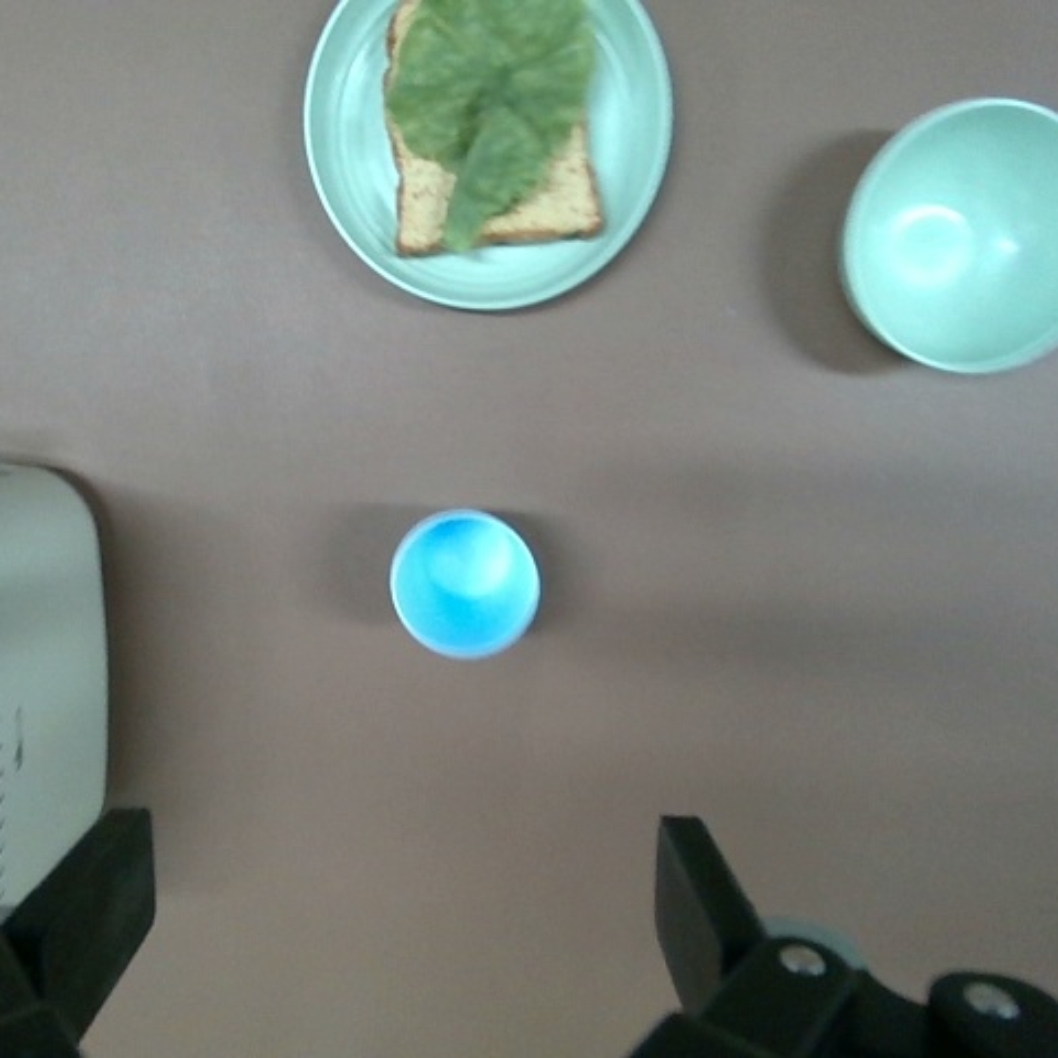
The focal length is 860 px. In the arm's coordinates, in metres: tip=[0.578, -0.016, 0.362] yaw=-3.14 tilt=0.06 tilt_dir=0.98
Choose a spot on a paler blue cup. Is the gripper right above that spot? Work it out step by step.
Paler blue cup: pixel (466, 585)
Going straight down, the gripper lands at: (464, 560)
Error right in the picture ≈ 0.000 m
Error up in the picture ≈ -0.015 m
Picture right, in the arm's axes = (cos(yaw), sin(yaw)) = (cos(-3.14), sin(-3.14)) = (-1.000, -0.002)
Picture up, in the arm's axes = (-sin(yaw), cos(yaw)) = (0.002, -1.000)
Move = error right × picture right + error up × picture up = 0.000 × (-1.000, -0.002) + (-0.015) × (0.002, -1.000) = (0.000, 0.015) m
Goal = tip + move = (0.578, -0.016) + (0.000, 0.015) = (0.578, -0.001) m
Distance to move = √(0.000² + 0.015²) = 0.015 m
Lined up (within 0.02 m)? 0.015 < 0.02, so yes
